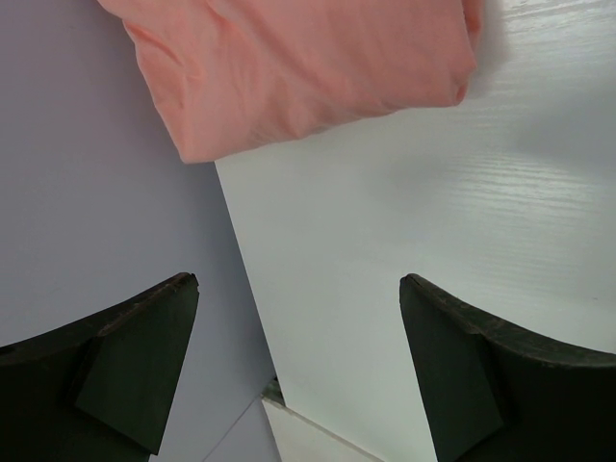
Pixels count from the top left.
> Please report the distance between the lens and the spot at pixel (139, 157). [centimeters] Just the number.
31.4
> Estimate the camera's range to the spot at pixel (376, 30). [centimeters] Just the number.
16.2
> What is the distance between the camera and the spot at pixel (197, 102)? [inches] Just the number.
10.4
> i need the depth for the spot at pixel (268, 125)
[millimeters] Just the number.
235
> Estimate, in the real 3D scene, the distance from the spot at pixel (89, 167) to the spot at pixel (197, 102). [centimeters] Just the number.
10.2
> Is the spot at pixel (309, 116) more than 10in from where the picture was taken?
no
